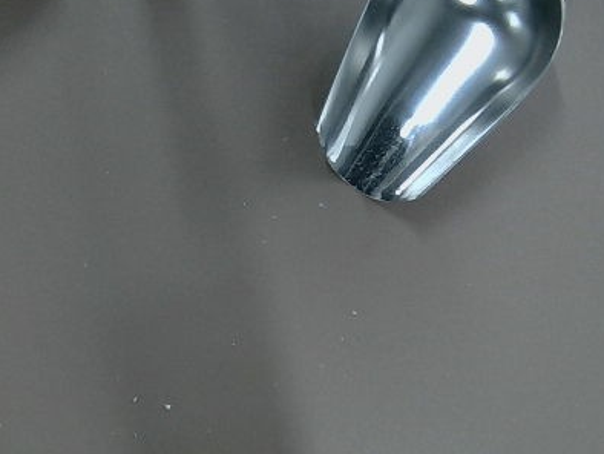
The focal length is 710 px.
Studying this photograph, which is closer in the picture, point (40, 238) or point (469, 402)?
point (469, 402)

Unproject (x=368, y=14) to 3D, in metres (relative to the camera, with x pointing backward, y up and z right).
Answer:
(-0.374, 0.111, 0.035)

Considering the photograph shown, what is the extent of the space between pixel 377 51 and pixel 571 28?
0.11 meters

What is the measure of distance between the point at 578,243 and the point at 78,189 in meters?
0.28

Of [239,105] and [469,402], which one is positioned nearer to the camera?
[469,402]

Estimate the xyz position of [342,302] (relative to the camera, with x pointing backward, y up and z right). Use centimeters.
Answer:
(-39.4, -4.2, 2.3)

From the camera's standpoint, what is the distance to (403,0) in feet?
1.23

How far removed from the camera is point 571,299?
382mm

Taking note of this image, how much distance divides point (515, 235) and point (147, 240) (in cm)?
20.7

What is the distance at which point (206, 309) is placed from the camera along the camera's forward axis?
1.318 ft

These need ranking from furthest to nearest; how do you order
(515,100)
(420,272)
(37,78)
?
(37,78) → (420,272) → (515,100)

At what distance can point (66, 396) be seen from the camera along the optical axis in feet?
1.33

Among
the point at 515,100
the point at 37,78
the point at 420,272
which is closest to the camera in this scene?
the point at 515,100

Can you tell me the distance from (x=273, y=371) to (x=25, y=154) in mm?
194

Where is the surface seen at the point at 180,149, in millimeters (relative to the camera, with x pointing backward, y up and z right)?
(-411, 44, -70)

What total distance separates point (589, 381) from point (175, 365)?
0.23 m

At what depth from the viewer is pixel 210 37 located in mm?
415

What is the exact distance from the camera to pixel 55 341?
0.41 m

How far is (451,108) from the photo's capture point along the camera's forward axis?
0.37 meters

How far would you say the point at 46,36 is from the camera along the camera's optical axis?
42.5cm

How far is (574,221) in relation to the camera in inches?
15.18

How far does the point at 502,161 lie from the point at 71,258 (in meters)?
0.25

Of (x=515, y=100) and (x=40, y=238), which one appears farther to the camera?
(x=40, y=238)
